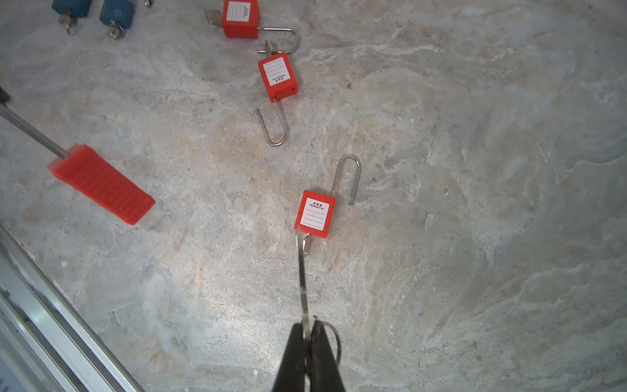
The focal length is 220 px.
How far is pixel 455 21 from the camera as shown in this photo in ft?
0.986

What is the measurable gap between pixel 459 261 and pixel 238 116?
32.8 cm

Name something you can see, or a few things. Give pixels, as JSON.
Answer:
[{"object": "key", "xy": [301, 278]}]

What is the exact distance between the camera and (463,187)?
10.67 inches

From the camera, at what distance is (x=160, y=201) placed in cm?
28.8

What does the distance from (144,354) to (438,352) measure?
34.6 cm

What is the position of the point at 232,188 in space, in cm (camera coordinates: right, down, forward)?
(-9.1, -2.7, 28.6)

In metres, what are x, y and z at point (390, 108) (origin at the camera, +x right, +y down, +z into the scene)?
(0.116, -0.126, 0.289)

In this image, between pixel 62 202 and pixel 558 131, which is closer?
pixel 558 131

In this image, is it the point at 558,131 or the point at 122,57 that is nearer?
the point at 558,131

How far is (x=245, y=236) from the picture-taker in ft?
0.909

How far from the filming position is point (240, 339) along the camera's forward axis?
26.2cm

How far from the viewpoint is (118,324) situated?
27.2 centimetres

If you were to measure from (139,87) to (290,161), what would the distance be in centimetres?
24.1

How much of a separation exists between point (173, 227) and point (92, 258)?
0.364 ft

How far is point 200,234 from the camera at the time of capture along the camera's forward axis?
11.03 inches

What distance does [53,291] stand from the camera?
279 mm

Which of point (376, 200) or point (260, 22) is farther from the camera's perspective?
point (260, 22)
